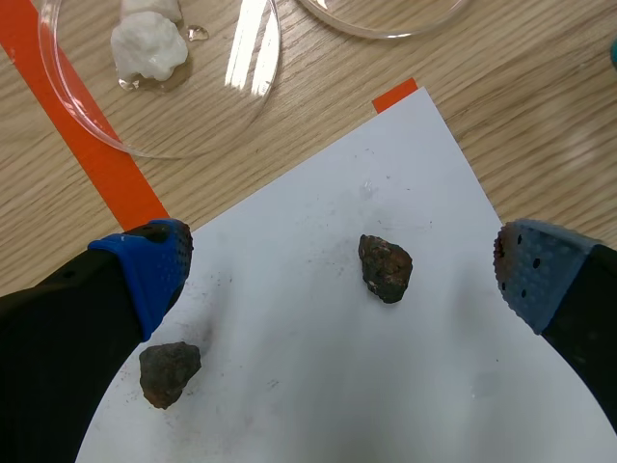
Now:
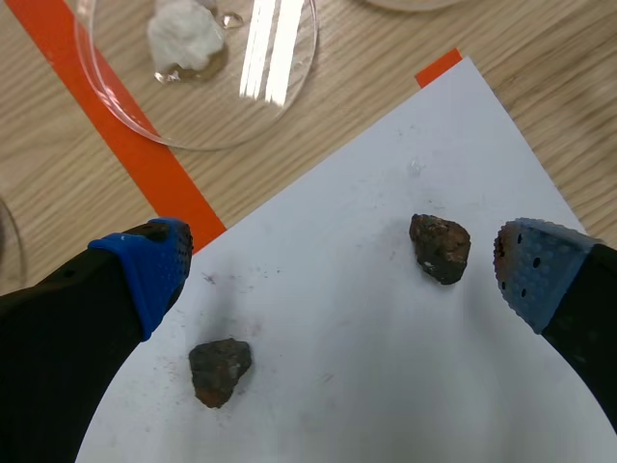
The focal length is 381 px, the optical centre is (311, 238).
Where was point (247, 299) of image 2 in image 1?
[199, 305]
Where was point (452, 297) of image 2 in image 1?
[395, 314]
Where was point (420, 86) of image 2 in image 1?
[377, 111]
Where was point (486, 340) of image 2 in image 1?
[424, 355]
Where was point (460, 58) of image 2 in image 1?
[416, 87]
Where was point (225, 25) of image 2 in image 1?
[190, 37]
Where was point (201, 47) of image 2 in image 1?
[164, 59]
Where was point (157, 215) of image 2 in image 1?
[115, 219]
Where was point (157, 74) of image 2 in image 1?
[121, 81]
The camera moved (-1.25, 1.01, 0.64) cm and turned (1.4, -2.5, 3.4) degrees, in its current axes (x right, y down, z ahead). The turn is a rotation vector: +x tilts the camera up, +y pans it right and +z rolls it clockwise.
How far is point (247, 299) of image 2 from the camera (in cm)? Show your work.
In image 1: (199, 305)
Lens distortion: small
Corrected for the turn = (199, 305) rotated by (-1.4, 2.5, -3.4) degrees = (221, 320)
Shift in x = 221 - 247 = -26 px
Pixels from centre = 221 - 311 = -90 px
Depth = (focal length * move right - pixels from centre * move ahead) / shift = (381 * (-1.25) - (-90) * 0.64) / (-26) = (-476.25 - (-57.6)) / (-26) = -418.65 / (-26) = 16.1 cm
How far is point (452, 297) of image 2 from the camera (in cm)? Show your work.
In image 1: (395, 314)
Lens distortion: small
Corrected for the turn = (395, 314) rotated by (-1.4, 2.5, -3.4) degrees = (418, 319)
Shift in x = 418 - 452 = -34 px
Pixels from centre = 418 - 311 = 107 px
Depth = (focal length * move right - pixels from centre * move ahead) / shift = (381 * (-1.25) - 107 * 0.64) / (-34) = (-476.25 - 68.48) / (-34) = -544.73 / (-34) = 16.0 cm
